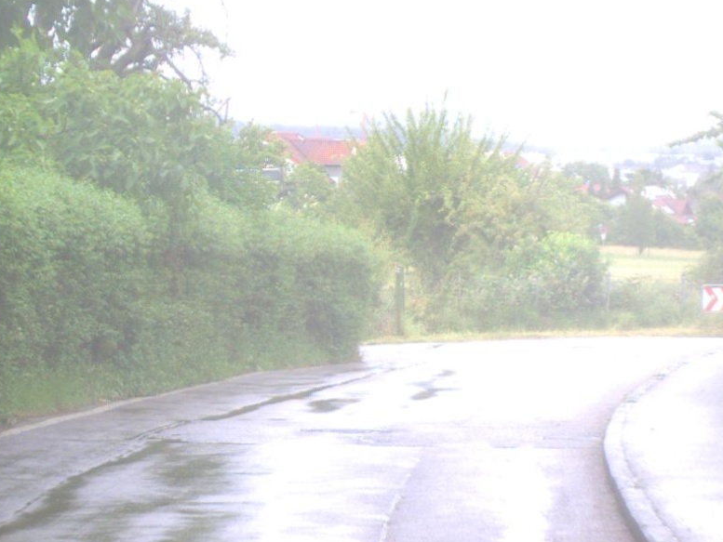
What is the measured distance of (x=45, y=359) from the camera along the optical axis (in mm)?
26390

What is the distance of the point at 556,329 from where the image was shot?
224ft

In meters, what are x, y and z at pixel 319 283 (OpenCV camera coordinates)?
(-0.54, 0.16, 40.61)

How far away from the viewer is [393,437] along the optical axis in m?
24.9

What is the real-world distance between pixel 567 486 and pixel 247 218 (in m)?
14.3

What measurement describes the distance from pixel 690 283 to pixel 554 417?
4737cm

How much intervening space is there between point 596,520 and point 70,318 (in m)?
10.3

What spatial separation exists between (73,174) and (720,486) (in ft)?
39.3

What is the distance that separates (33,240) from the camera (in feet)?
83.0

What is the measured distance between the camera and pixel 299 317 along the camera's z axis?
130ft

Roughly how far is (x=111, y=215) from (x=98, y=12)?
501cm

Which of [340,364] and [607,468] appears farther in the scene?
[340,364]

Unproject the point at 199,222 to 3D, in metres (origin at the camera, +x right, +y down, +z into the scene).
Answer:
(-1.59, -0.47, 31.25)

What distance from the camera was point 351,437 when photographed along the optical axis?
81.4ft

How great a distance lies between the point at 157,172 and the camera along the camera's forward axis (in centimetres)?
3053

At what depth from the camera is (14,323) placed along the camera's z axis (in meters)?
25.2

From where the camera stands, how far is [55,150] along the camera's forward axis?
101 ft

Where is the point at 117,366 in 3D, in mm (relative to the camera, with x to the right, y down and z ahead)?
(-2231, 867, 29122)

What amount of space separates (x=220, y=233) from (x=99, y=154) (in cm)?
252
